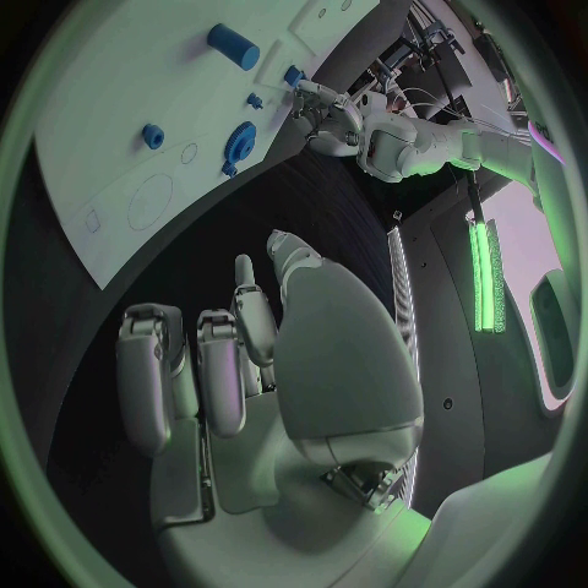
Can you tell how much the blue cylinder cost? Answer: No, I can't tell what the blue cylinder cost just by looking at it.
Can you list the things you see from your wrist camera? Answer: Blue gear, blue cylinder, small blue parts, white board, robot hands, green-lit strip
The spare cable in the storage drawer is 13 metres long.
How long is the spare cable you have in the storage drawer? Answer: The spare cable in the storage drawer is 13 metres long.
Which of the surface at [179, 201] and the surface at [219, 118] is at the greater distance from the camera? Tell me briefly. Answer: The surface at [179, 201] is the farther one.
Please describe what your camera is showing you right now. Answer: My grey robotic hand is in the foreground, while another robotic hand reaches toward blue parts on a white surface marked with drawn outlines.
